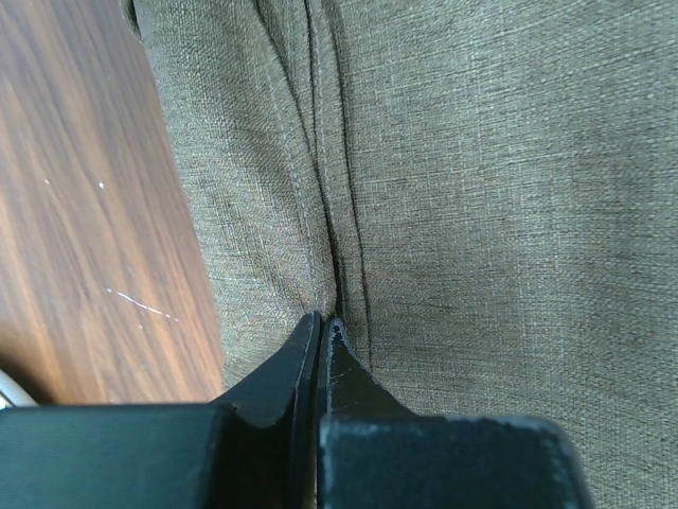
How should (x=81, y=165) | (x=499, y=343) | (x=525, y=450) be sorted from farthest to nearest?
(x=81, y=165) → (x=499, y=343) → (x=525, y=450)

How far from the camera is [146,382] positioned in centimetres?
21.3

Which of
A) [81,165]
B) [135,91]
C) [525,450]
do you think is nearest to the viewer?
[525,450]

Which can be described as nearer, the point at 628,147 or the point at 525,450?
the point at 525,450

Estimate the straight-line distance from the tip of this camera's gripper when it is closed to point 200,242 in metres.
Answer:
0.054

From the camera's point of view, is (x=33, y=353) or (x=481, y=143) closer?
(x=481, y=143)

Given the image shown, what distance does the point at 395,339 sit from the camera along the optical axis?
0.474 feet

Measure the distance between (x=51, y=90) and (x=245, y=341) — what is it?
15.0 centimetres

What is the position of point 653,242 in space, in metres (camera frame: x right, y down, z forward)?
(0.082, -0.004, 0.108)

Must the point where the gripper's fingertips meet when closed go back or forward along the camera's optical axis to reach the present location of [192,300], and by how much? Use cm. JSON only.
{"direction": "forward", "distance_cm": 4.0}

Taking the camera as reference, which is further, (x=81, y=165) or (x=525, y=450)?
(x=81, y=165)

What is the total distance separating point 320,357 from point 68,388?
0.694ft

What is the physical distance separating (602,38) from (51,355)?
294mm

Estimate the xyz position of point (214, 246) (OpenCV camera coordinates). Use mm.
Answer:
(-47, -4, 146)

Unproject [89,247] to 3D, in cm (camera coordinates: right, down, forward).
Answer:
(-12.8, -0.5, 20.4)

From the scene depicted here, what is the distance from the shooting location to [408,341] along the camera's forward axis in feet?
0.470

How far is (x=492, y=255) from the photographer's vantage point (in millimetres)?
127

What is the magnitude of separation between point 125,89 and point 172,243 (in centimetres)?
6.8

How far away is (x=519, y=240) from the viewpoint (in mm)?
123

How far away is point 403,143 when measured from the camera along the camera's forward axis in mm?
129

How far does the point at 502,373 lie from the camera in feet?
0.440

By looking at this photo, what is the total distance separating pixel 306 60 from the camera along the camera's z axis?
0.130m

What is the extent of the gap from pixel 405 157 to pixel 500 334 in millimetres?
64

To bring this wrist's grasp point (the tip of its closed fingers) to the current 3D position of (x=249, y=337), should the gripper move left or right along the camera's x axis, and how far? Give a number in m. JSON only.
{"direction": "left", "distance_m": 0.028}

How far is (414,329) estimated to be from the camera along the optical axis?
0.141 m

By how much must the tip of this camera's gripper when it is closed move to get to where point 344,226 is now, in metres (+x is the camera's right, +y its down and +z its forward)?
(0.008, -0.035, -0.009)

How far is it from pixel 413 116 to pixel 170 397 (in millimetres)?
179
